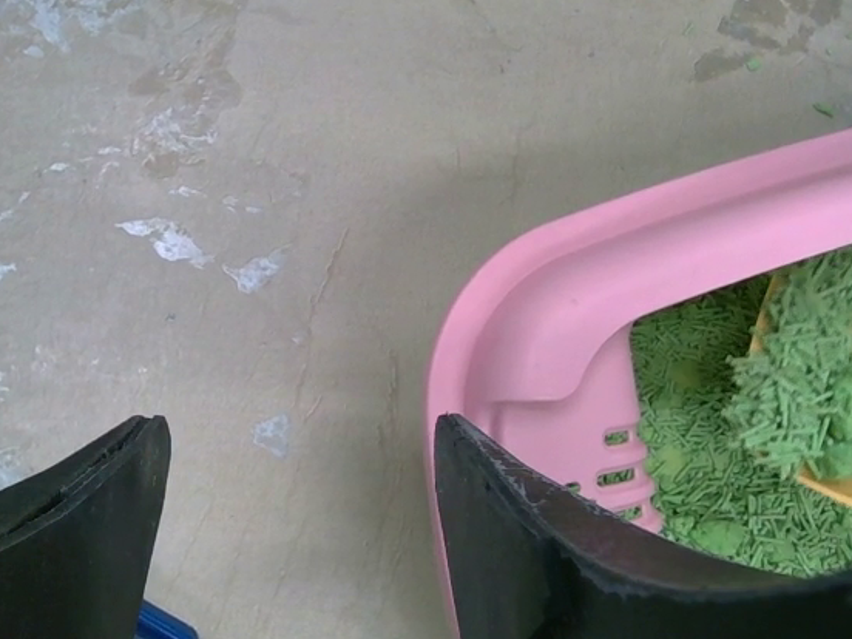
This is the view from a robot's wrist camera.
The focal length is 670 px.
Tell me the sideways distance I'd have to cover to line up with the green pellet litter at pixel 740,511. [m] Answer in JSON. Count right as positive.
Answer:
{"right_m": 0.182}
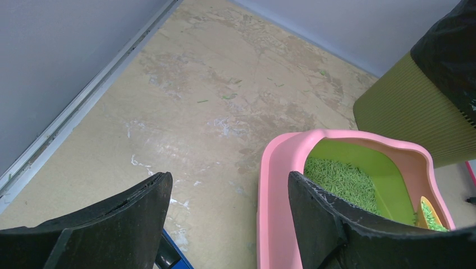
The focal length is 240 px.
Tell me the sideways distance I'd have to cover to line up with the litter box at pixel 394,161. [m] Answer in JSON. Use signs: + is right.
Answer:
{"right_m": 0.268}
